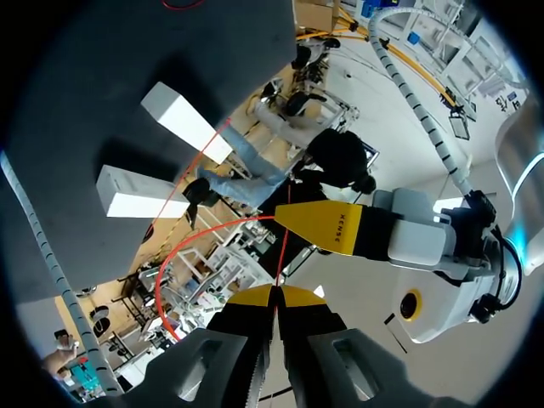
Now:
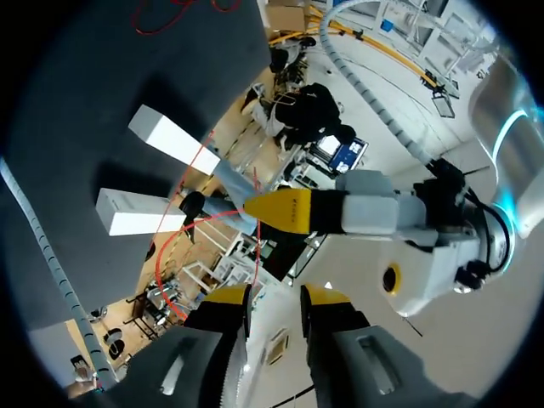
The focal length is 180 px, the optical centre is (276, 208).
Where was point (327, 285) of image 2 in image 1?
[318, 288]
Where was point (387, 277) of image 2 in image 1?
[406, 303]
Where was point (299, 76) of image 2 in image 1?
[319, 76]
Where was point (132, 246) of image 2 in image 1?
[129, 228]
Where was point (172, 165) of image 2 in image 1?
[181, 148]
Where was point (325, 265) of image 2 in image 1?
[320, 268]
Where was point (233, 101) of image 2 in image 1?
[252, 92]
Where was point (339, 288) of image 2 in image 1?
[331, 293]
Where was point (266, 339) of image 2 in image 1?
hidden
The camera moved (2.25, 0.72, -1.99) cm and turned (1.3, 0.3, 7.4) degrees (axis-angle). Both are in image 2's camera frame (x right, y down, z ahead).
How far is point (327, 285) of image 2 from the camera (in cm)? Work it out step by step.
Same point in image 1: (318, 288)
Lens distortion: too large to triangulate
Estimated depth ≈ 364.6 cm
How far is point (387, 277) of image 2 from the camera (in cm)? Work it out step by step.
Same point in image 1: (406, 303)
Lens distortion: too large to triangulate
Estimated depth ≈ 12.4 cm
